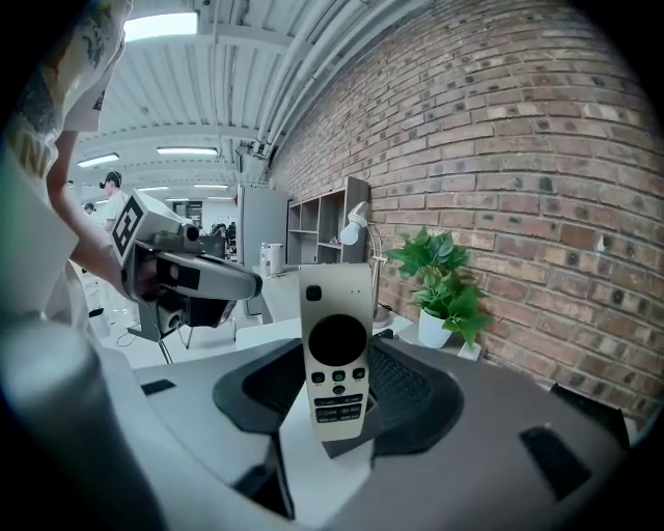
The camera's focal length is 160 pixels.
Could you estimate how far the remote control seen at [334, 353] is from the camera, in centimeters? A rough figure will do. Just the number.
10
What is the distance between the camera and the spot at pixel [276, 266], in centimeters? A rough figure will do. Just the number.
111
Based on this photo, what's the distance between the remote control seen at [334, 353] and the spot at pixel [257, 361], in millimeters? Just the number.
53
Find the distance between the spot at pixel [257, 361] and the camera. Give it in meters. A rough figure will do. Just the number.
0.07
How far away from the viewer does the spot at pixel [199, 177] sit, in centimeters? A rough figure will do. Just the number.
304
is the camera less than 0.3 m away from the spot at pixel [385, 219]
no
